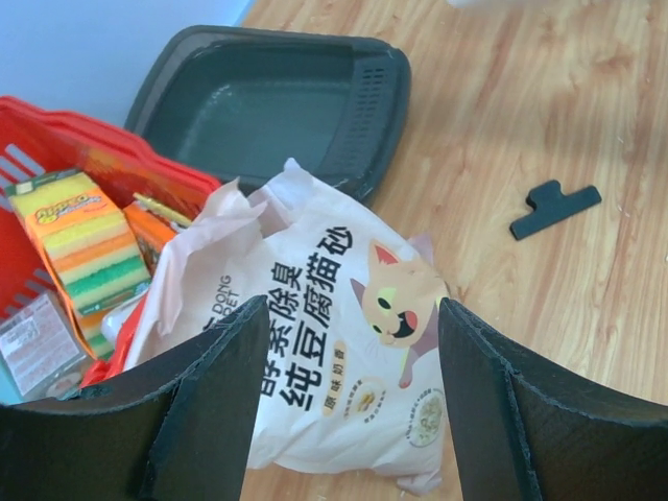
(1) Which way is the bag seen at column 291, row 244 from the gripper, left or right? Tell me briefly.
Solution: My answer: left.
(2) How far in front of the tool tip does the bag seen at column 291, row 244 sit along the gripper's pointing direction, ignoring sideways offset? No need to be exact. Tell me briefly.
Solution: 14 cm in the pointing direction.
